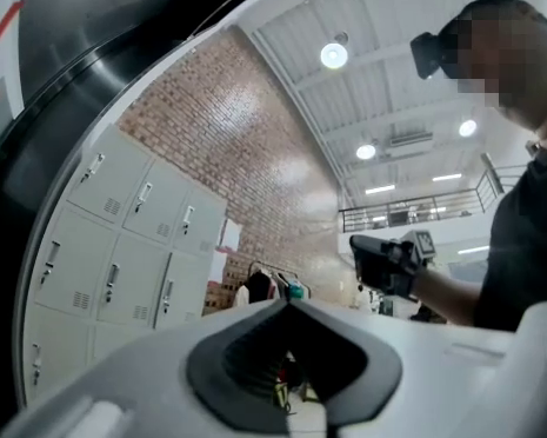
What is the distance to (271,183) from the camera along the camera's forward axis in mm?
2472

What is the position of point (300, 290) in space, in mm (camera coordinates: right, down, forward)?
(306, 812, 1930)

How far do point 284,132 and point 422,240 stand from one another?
3.150 metres

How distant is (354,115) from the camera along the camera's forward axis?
4100 mm

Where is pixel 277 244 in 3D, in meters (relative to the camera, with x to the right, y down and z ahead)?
(0.048, 0.346, 2.399)

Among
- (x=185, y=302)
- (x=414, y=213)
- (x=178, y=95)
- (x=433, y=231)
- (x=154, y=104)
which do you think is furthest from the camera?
(x=414, y=213)

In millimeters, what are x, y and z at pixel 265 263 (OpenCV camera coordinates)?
(-101, 543, 2141)

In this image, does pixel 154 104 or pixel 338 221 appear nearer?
pixel 154 104

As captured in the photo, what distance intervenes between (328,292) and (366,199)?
465.0 centimetres

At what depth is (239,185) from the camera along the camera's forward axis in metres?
1.951

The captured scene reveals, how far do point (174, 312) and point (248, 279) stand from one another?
93.3 centimetres

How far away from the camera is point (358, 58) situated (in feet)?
8.861

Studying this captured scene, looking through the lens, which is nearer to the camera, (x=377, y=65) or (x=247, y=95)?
(x=247, y=95)

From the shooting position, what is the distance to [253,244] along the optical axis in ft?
6.604

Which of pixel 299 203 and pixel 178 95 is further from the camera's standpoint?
pixel 299 203

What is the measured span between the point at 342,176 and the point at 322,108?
2.506m

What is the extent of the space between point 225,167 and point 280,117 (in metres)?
1.880

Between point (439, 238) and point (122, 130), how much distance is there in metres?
5.726

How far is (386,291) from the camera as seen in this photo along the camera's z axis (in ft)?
1.038

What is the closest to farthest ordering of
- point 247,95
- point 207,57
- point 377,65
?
point 207,57
point 247,95
point 377,65

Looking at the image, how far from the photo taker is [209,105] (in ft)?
5.533

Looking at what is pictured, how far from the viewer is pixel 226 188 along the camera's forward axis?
5.868 feet

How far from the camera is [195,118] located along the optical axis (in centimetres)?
153.3
